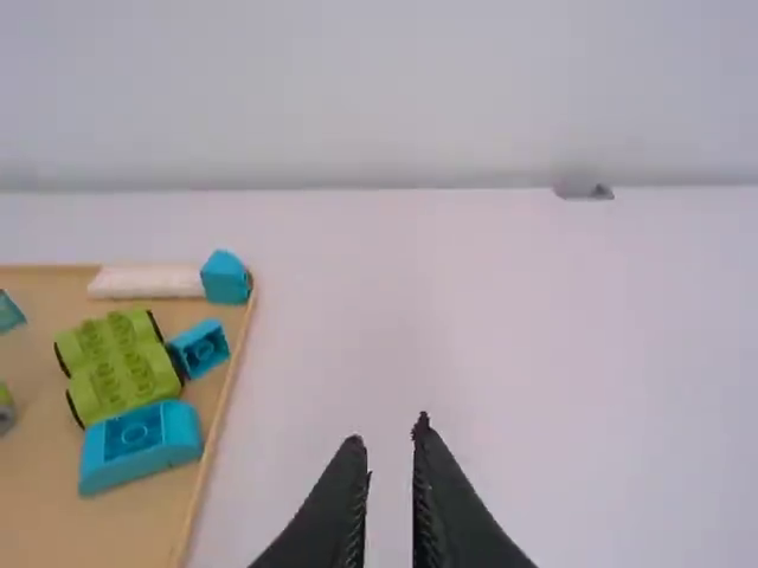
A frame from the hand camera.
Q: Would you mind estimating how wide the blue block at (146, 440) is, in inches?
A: 1.4 in
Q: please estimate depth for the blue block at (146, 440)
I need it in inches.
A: 10.0 in
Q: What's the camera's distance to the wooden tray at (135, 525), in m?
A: 0.237 m
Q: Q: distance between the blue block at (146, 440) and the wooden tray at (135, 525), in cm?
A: 4.2 cm
